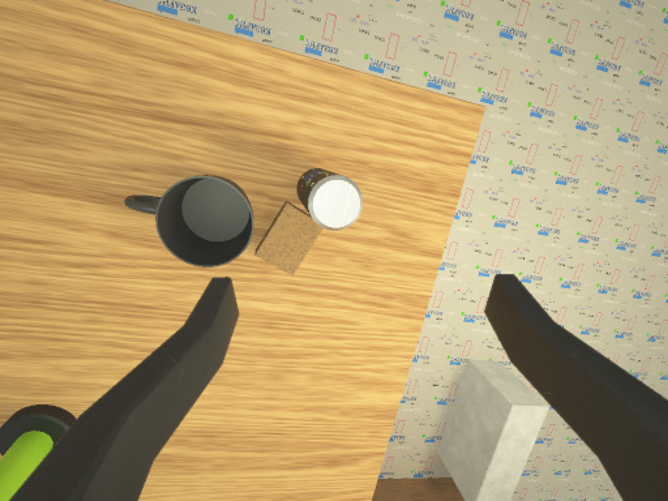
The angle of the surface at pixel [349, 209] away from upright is 90°.
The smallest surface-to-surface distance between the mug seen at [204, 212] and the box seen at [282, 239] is 23 millimeters.
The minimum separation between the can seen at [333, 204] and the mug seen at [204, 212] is 55 millimeters.
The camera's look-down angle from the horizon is 70°.
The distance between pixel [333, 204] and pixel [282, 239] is 133 millimeters.
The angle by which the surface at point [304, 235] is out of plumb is 90°.
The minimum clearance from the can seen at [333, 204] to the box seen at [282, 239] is 7 millimeters.
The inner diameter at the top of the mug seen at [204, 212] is 92 millimeters.
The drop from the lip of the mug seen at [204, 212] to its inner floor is 78 millimeters.
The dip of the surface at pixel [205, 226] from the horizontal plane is 0°.
